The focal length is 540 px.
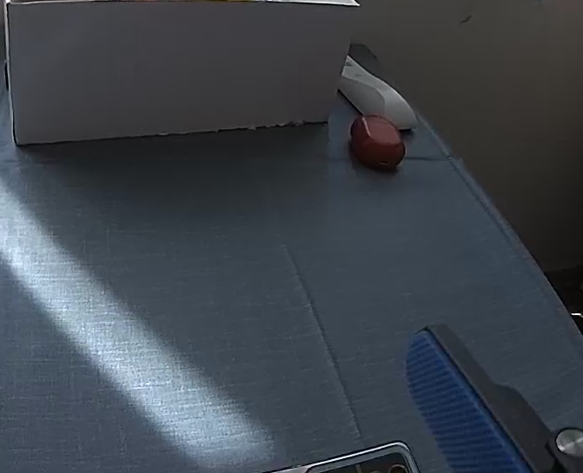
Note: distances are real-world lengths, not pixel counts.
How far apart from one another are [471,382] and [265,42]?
14.33 inches

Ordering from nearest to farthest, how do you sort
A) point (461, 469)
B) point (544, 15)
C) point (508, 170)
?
1. point (461, 469)
2. point (544, 15)
3. point (508, 170)

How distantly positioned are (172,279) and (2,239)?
0.114 meters

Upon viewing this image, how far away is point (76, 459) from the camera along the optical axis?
0.226 m

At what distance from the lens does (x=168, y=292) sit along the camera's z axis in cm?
31.4

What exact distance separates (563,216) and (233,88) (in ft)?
3.266

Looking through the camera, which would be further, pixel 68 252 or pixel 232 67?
pixel 232 67

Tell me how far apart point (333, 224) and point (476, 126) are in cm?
56.9

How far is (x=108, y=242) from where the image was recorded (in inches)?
12.99

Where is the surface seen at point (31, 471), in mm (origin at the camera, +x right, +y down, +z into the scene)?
(-116, 115, 214)

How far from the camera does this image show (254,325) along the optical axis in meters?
0.313

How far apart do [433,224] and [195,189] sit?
19.2 cm

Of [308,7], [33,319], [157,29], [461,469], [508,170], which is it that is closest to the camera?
[461,469]

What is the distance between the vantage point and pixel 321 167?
446mm

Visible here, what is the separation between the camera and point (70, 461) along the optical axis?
22.4 centimetres

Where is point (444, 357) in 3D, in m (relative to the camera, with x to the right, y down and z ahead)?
(0.032, 0.025, 0.105)

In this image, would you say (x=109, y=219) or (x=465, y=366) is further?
(x=109, y=219)

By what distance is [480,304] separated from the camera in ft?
1.225

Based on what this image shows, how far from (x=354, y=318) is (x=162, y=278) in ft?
0.406

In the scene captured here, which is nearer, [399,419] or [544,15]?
[399,419]

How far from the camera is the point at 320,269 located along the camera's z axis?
0.361 metres

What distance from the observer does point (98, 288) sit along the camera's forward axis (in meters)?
0.301

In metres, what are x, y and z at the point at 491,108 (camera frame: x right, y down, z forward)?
(0.343, -0.202, 0.839)
